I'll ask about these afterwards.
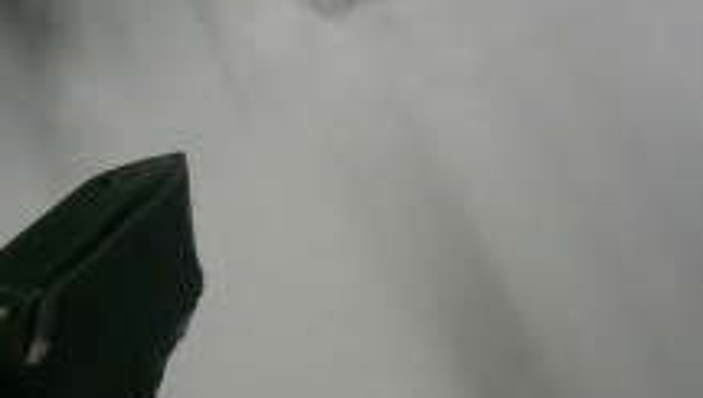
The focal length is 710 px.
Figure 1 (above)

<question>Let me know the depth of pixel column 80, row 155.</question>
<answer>26.1cm</answer>
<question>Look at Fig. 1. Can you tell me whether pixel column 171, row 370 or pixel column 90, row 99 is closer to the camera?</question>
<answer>pixel column 171, row 370</answer>
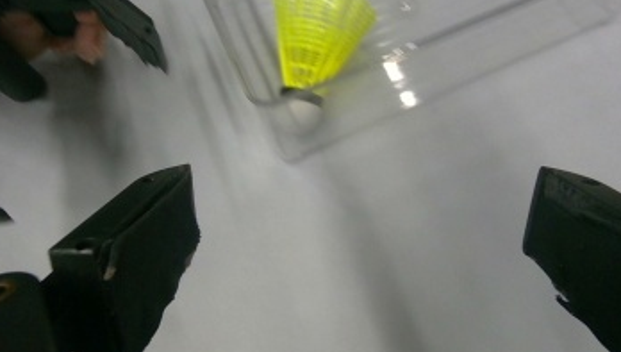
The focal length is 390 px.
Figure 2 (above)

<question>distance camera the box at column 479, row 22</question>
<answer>17.7cm</answer>
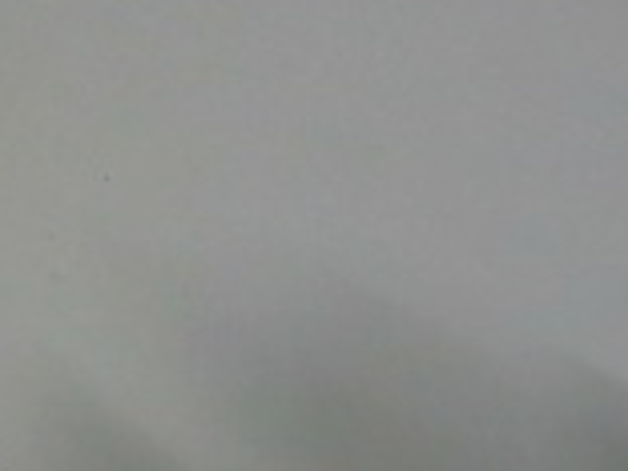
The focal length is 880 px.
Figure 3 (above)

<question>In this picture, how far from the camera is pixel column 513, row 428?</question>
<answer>14.1cm</answer>
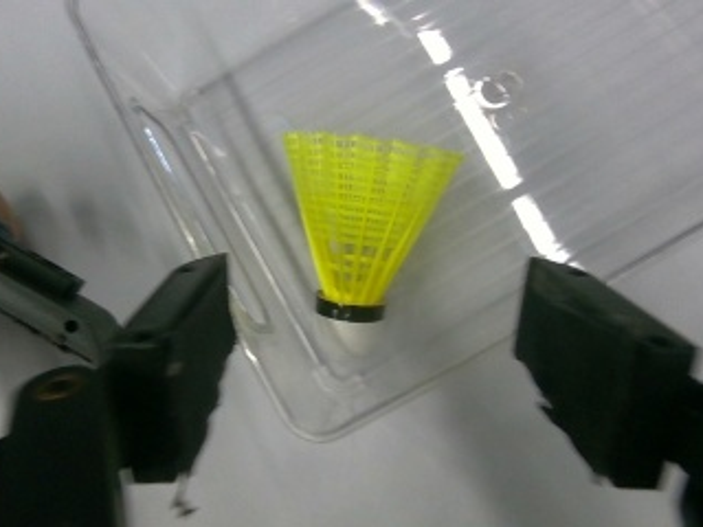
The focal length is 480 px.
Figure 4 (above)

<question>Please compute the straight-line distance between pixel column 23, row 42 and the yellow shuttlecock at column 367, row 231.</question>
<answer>20.7cm</answer>
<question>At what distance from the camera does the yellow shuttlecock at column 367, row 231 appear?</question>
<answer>16.4cm</answer>
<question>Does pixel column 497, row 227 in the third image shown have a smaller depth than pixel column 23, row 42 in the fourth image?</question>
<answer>yes</answer>
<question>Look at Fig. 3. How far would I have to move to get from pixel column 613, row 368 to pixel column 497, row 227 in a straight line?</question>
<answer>3.6cm</answer>
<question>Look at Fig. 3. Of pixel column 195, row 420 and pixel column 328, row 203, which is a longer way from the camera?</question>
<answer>pixel column 328, row 203</answer>
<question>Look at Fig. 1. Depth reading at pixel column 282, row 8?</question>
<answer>27.3cm</answer>
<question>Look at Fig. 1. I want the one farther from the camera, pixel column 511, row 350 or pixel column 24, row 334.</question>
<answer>pixel column 511, row 350</answer>
